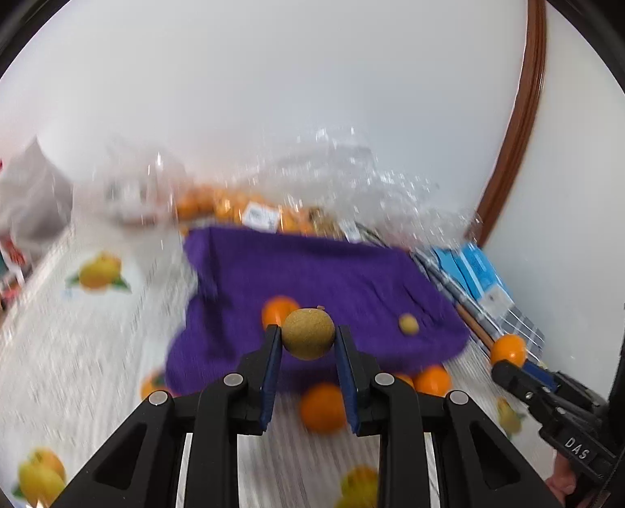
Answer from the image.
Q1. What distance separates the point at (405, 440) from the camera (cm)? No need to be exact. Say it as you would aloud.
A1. five centimetres

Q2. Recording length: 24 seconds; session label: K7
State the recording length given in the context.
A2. The recording length is 24 seconds.

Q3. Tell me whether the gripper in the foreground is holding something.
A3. Yes, it is.

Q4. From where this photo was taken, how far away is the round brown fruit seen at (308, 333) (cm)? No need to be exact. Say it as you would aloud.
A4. eleven centimetres

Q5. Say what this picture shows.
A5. A black gripper holds a small round brown object above a table with a purple cloth and several orange fruits.

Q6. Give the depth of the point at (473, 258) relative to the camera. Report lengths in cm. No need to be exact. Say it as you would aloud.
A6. forty-four centimetres

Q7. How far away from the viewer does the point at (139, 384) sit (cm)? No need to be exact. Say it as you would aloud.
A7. fourteen centimetres

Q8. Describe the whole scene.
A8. A table with a pale, fruit-patterned covering has a crumpled purple cloth on it, with orange fruits on and around the cloth. Clear plastic bags, some with orange items inside, sit behind it against a white wall. In front, a black gripper holds a round brown object, and part of another gripper is near an orange fruit on the right.

